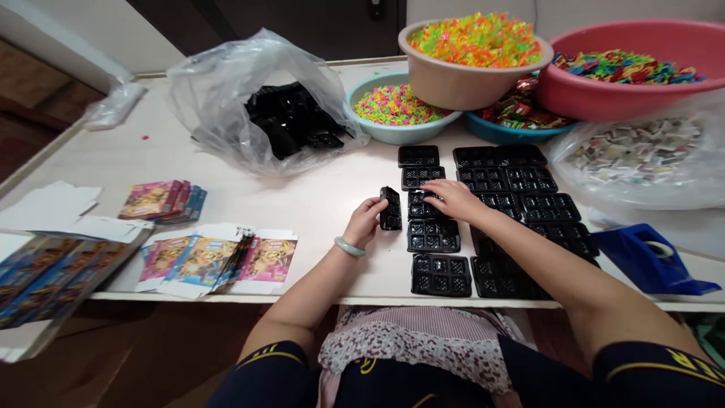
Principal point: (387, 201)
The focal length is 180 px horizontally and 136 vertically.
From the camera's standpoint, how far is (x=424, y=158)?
1.735 feet

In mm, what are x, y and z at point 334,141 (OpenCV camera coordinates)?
(-153, -232, 523)

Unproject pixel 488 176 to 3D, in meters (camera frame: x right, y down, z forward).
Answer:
(0.266, -0.088, 0.471)

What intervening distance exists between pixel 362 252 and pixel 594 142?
67.8 cm

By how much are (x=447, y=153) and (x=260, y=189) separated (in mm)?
562

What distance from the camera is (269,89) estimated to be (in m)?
0.47

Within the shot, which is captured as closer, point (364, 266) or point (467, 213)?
point (467, 213)

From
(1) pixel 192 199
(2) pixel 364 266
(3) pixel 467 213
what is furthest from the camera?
(1) pixel 192 199

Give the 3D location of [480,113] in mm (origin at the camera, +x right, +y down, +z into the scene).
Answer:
(247, -311, 475)

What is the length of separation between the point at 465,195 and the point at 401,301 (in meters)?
0.30

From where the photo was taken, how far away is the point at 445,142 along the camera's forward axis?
56.0cm

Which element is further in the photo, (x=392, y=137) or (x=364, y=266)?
(x=392, y=137)

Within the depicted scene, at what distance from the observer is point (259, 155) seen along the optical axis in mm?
457

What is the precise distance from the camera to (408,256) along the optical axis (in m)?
0.40

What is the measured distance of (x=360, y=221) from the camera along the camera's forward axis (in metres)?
0.32

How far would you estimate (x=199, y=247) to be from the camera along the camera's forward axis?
0.41 meters

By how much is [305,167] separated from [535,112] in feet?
2.16

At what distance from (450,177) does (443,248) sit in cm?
24.9

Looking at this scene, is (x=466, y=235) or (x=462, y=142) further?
(x=462, y=142)

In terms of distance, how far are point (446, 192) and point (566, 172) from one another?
0.34 meters

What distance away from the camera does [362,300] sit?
354mm

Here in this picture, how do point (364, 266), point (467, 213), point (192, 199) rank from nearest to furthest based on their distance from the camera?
point (467, 213) → point (364, 266) → point (192, 199)

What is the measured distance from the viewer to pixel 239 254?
41.3 centimetres
